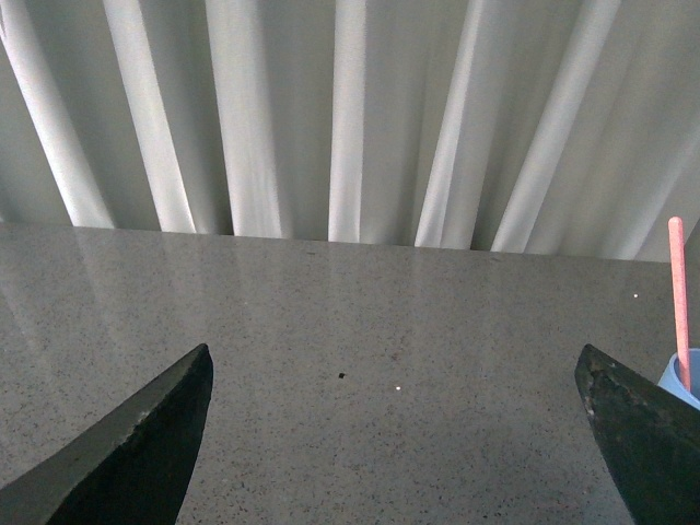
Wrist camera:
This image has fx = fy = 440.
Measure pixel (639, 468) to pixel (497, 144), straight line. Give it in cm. 58.8 cm
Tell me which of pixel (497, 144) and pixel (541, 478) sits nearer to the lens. pixel (541, 478)
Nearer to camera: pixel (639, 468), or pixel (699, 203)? pixel (639, 468)
